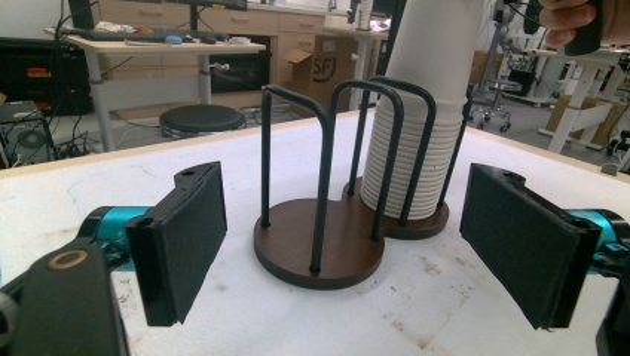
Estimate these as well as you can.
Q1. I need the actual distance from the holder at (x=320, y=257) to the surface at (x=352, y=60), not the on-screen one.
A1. about 2537 mm

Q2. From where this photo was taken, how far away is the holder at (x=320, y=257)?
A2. about 222 mm

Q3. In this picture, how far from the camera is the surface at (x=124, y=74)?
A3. about 2015 mm

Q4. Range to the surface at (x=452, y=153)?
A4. about 289 mm

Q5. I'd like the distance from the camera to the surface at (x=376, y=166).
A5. about 292 mm

